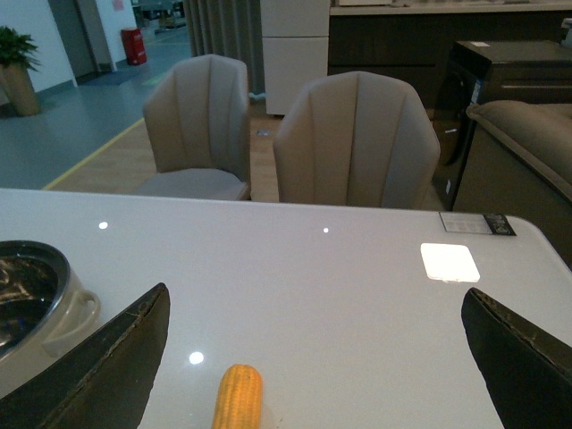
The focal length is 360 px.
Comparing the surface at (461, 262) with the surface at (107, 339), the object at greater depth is the surface at (461, 262).
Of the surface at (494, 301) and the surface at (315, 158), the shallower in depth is the surface at (494, 301).
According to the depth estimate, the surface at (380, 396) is 43.1 centimetres from the camera.
